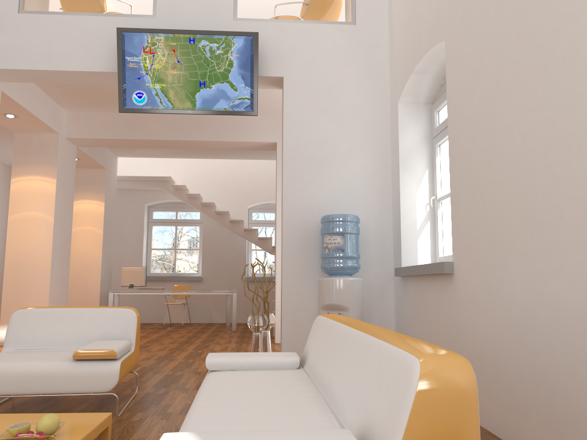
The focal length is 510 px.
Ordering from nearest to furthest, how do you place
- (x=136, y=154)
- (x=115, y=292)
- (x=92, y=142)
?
(x=92, y=142) → (x=115, y=292) → (x=136, y=154)

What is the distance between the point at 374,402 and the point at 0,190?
11467 mm

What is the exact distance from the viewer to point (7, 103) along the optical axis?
6120 mm

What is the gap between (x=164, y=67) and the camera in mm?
5063

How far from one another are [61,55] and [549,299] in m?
4.99

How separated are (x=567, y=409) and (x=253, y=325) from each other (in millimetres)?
3174

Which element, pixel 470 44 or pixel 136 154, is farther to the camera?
pixel 136 154

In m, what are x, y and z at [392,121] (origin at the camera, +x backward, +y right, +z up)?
(-5.21, 1.02, 1.01)

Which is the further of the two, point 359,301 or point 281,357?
point 359,301

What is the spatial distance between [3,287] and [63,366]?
4.66 meters

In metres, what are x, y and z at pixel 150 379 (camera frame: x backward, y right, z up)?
(-4.48, -1.26, -1.41)

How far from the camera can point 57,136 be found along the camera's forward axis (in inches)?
289

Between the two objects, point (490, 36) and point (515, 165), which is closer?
point (515, 165)

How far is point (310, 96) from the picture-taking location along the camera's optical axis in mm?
5296

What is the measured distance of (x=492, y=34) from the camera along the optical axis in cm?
295

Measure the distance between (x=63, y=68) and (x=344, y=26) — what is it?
295 centimetres

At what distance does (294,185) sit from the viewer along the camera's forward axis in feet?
16.9

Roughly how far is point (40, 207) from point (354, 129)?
4689mm

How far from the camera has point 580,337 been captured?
2097 millimetres

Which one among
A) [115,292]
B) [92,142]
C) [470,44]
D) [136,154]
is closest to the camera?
[470,44]

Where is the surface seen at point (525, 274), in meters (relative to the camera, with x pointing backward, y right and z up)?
(-2.55, 1.16, -0.27)

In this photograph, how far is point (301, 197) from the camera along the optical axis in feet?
16.9

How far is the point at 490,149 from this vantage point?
9.70 feet
